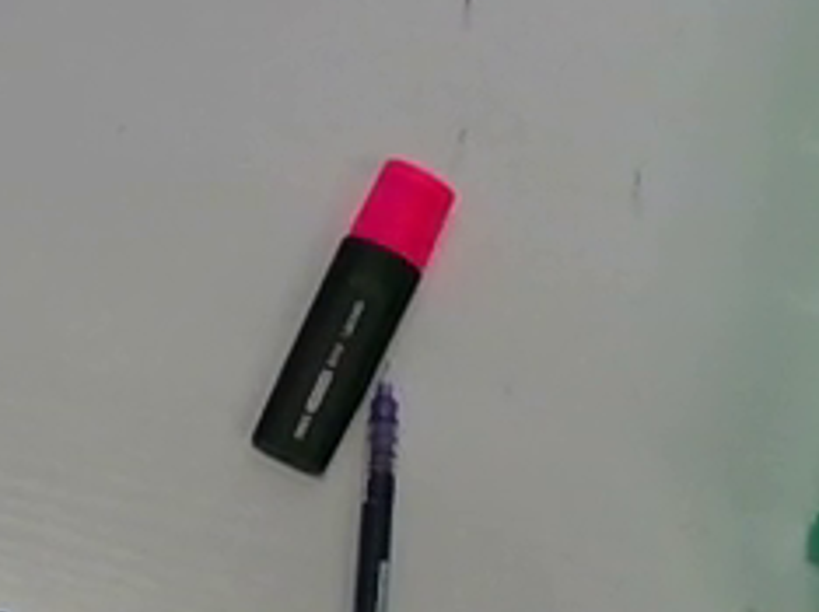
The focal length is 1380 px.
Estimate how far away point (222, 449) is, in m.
0.408
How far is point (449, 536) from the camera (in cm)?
41.9
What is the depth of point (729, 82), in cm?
49.7
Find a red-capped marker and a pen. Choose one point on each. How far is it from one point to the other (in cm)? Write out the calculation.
Red-capped marker: pixel (390, 243), depth ≈ 42.1 cm
Pen: pixel (376, 526), depth ≈ 40.6 cm
Offset across the image ≈ 8.6 cm
Depth offset = 42.1 - 40.6 = 1.5 cm
Straight-line distance = √(offset across the image² + depth offset²) = √(8.6² + 1.5²) = 8.7 cm
